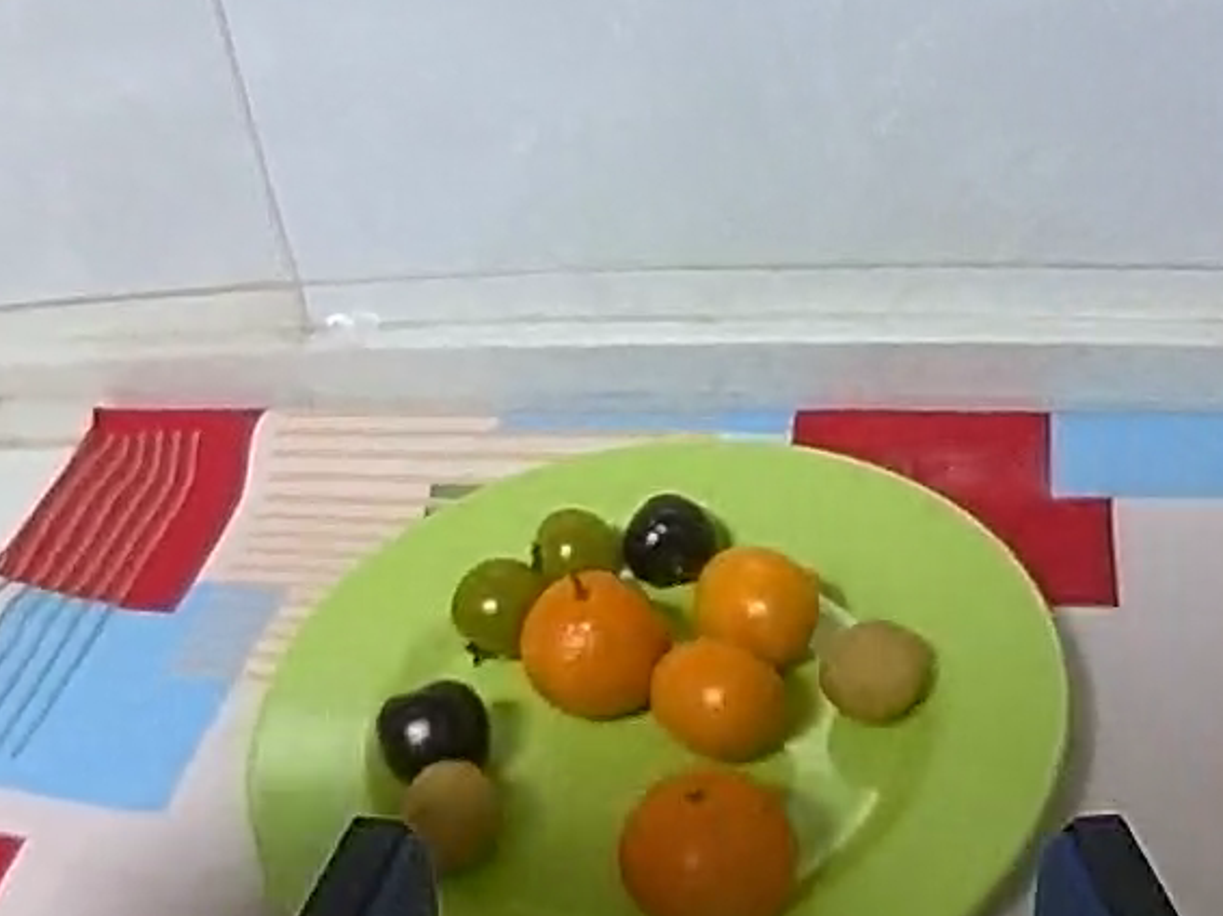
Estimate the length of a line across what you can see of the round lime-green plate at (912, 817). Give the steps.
Actual size ≈ 21.5 cm
Edges: (255, 839), (1063, 660)
Size in the image = √((1063 - 255)² + (839 - 660)²) = 828 px
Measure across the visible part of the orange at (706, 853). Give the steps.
Actual size ≈ 4.0 cm
Edges: (619, 853), (796, 853)
Size in the image = 796 - 619 = 177 px
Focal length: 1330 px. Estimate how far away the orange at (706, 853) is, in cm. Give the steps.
Depth = focal length · actual size / size in the image = 1330 · 4.0 / 177 = 30.1 cm
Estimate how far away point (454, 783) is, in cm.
31.5
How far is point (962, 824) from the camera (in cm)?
30.4
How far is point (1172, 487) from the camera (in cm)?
41.1
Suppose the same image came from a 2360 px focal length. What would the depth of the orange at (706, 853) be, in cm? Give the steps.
Depth = focal length · actual size / size in the image = 2360 · 4.0 / 177 = 53.3 cm
